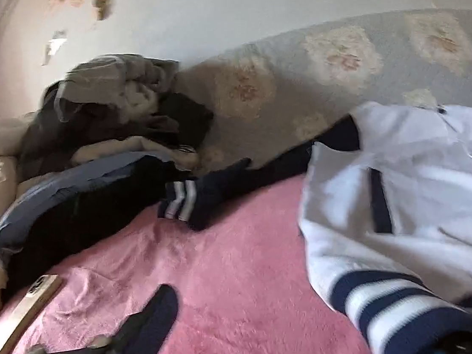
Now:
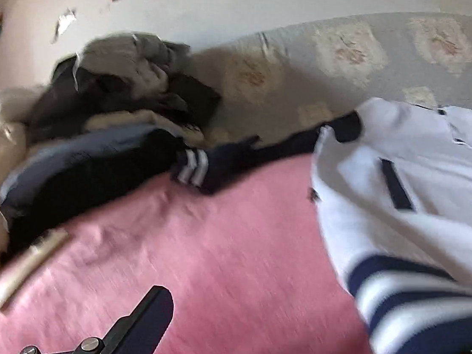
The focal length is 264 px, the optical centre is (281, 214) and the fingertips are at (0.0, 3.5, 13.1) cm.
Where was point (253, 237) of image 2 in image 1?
[239, 279]
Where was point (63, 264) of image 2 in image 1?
[53, 315]
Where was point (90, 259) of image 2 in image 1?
[78, 310]
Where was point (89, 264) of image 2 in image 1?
[77, 315]
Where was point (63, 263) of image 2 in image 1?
[53, 314]
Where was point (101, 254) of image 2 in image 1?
[87, 305]
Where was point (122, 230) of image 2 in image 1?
[109, 276]
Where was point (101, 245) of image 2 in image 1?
[88, 295]
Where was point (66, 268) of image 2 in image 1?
[56, 319]
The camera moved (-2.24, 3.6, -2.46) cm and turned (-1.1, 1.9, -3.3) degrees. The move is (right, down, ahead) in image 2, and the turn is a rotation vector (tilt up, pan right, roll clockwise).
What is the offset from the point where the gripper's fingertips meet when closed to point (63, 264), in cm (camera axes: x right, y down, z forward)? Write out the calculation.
Same point in image 1: (53, 315)
Lens distortion: too large to triangulate
Estimated depth ≈ 19.8 cm
Right of the camera ≈ -22.5 cm
Down from the camera ≈ 5.2 cm
Offset = (right, down, depth) − fingertips = (-22.5, 5.2, 19.8) − (0.0, 3.5, 13.1) = (-22.5, 1.7, 6.7) cm
If I closed now, would that point be between the fingertips? no
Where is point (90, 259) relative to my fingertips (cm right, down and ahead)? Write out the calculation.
Same point in image 1: (78, 310)
Lens distortion: too large to triangulate
Estimated depth ≈ 21.4 cm
Right of the camera ≈ -19.6 cm
Down from the camera ≈ 4.6 cm
Offset = (right, down, depth) − fingertips = (-19.6, 4.6, 21.4) − (0.0, 3.5, 13.1) = (-19.6, 1.1, 8.3) cm
If I closed now, would that point be between the fingertips? no
